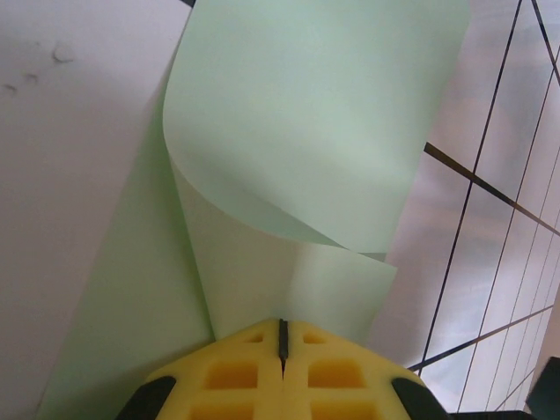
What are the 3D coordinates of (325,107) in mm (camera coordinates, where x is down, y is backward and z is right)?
(-27, -91, 12)

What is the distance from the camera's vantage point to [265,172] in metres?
0.08

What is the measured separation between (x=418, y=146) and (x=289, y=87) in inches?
2.75

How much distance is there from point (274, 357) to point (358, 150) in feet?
0.21

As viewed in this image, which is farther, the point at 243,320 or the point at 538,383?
the point at 538,383

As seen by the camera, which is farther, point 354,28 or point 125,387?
point 354,28

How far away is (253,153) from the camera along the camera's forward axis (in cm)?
7.8

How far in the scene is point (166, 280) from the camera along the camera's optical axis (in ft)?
0.23

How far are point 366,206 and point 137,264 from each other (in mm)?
75

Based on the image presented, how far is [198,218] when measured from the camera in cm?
7.1

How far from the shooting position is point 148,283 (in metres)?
0.07

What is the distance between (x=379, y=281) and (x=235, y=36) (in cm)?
9.8

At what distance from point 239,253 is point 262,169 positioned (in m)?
0.02

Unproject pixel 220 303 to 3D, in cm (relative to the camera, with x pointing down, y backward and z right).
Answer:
(2.1, -7.9, -1.4)

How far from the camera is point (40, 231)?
2.08 inches

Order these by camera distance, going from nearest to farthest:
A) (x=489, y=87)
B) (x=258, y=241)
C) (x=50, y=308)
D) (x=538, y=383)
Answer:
(x=50, y=308), (x=258, y=241), (x=538, y=383), (x=489, y=87)

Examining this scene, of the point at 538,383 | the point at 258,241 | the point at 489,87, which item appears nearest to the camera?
the point at 258,241

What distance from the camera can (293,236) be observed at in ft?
0.30

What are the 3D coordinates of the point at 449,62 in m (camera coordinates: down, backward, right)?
(-0.057, -0.134, 0.065)

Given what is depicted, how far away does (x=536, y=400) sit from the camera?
0.12 metres

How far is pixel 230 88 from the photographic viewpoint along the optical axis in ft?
0.23

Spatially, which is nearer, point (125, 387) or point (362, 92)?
point (125, 387)
